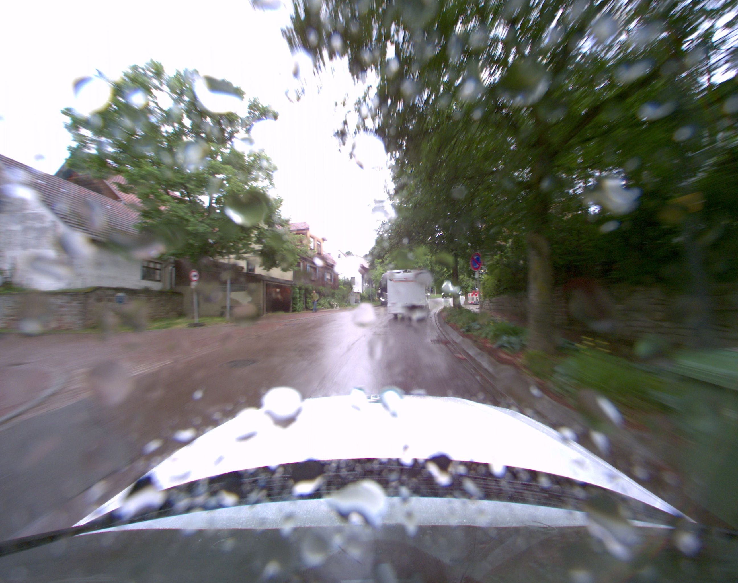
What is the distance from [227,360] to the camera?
20.9ft

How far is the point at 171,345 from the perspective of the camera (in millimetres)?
8583

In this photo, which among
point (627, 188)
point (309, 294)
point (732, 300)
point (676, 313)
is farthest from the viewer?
point (309, 294)

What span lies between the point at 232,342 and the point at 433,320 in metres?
9.67

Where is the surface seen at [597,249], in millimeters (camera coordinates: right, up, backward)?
(6031, 1075, -7449)

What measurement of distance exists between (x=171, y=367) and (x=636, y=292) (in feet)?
35.4

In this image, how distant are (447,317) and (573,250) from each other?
19.4 feet

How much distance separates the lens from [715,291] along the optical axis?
5.09 m

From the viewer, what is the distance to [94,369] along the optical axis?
19.5ft

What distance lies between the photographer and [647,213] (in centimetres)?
600

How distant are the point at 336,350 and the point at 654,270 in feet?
25.8

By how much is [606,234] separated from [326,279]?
90.8 feet

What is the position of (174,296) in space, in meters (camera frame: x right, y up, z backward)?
(-14.42, -0.48, -19.95)

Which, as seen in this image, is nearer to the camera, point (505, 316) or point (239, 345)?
point (505, 316)

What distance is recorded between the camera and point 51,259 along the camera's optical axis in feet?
46.7

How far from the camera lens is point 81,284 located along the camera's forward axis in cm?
1471

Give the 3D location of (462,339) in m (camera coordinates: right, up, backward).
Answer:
(2.50, -1.38, -7.79)

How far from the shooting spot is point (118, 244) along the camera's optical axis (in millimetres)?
16285

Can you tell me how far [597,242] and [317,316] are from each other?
14631mm

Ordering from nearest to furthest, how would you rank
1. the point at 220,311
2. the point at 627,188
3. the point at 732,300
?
the point at 627,188 → the point at 732,300 → the point at 220,311

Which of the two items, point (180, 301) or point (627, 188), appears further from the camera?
point (180, 301)

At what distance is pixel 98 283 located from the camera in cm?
1551

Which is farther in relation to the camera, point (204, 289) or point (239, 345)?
point (204, 289)
